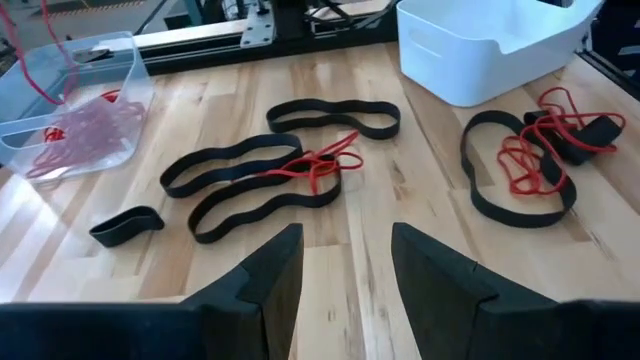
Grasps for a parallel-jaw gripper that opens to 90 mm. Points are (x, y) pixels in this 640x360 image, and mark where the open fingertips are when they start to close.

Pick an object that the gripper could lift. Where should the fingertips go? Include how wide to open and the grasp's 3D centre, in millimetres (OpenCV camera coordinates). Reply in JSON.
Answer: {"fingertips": [[324, 135], [345, 98]], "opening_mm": 73, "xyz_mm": [16, -77, 373]}

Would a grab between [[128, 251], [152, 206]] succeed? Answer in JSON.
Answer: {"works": true}

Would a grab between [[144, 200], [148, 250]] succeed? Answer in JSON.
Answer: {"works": true}

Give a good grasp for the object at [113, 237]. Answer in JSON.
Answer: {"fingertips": [[84, 252], [176, 208]]}

